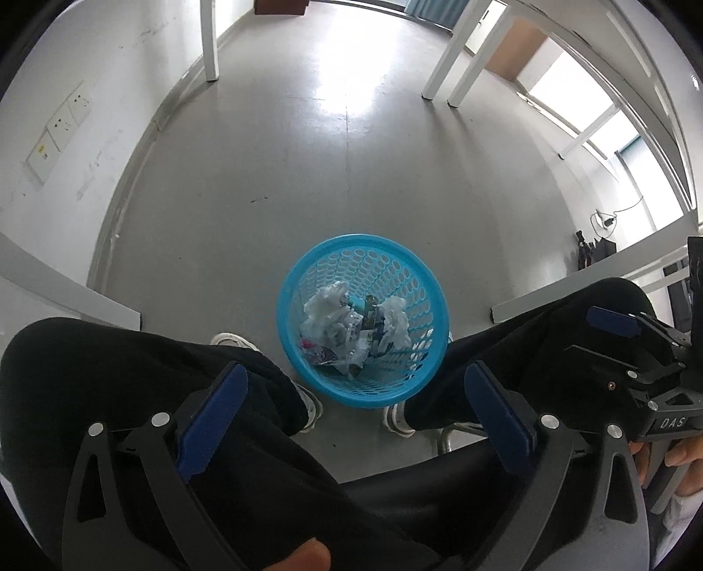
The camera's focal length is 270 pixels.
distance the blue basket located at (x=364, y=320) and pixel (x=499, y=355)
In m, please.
0.279 m
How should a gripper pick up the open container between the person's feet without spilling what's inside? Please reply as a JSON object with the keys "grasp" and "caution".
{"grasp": "Pinch the rim firmly with one jaw inside and one outside, then lift slowly", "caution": "Keep it upright and avoid squeezing hard enough to bend the thin wall"}
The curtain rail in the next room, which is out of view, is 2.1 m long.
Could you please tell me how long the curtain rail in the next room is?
2.1 m
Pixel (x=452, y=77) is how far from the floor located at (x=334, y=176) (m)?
1.283 m
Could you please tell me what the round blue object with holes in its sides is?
A plastic wastebasket
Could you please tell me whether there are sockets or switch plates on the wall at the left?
Yes, there are.
